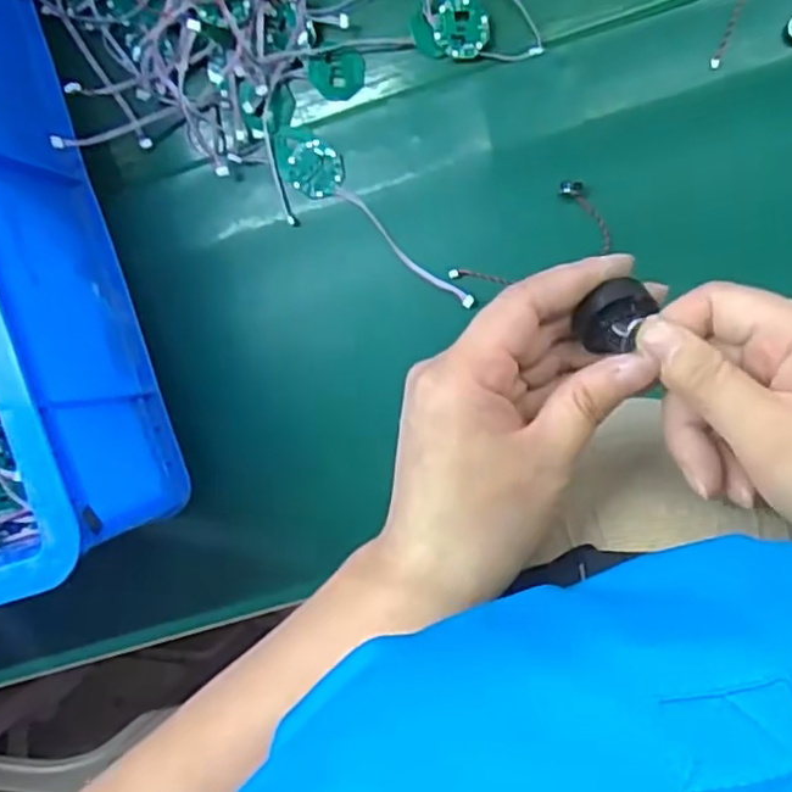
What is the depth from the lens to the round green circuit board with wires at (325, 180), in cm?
50.6
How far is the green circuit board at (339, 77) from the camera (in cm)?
50.8
